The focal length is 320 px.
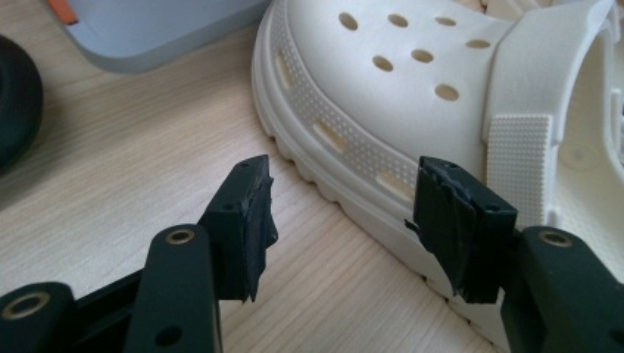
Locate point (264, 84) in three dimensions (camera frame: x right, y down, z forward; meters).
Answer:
(-0.024, -0.045, 0.158)

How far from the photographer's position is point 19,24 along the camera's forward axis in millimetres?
162

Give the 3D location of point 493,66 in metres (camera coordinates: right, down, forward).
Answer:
(0.063, -0.038, 0.111)

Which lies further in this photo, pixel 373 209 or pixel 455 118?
pixel 373 209

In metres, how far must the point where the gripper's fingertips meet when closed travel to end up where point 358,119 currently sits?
0.03

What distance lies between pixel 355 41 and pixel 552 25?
0.224 feet

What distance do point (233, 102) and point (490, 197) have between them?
14.1 cm

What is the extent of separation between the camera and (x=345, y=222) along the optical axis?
6.55 inches

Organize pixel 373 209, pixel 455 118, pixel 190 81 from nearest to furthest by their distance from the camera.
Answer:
pixel 455 118
pixel 373 209
pixel 190 81

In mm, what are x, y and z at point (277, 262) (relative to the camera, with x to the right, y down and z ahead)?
(-16, 40, 150)

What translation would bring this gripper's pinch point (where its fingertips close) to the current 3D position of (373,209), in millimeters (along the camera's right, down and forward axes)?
(18, 13, 37)

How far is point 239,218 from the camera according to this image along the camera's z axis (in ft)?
0.24

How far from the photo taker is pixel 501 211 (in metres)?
0.07

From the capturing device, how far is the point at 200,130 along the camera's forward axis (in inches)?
6.52

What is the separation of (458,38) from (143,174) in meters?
0.15

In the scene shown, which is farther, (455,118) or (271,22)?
(271,22)

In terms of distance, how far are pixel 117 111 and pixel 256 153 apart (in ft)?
0.24

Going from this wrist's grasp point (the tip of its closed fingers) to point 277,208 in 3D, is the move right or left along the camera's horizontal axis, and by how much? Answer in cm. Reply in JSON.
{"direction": "left", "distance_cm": 2.7}

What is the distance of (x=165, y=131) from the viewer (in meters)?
0.16

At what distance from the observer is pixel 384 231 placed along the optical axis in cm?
15.4

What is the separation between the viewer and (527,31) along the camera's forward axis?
0.361ft

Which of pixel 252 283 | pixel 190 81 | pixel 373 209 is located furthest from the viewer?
pixel 190 81

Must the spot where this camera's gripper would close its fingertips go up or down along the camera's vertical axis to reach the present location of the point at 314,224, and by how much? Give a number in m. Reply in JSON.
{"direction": "down", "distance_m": 0.022}

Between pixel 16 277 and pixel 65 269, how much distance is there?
0.02m

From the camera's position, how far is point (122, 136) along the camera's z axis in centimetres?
15.4

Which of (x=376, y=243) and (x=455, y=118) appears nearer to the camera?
(x=455, y=118)

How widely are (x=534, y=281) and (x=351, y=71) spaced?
0.10 metres
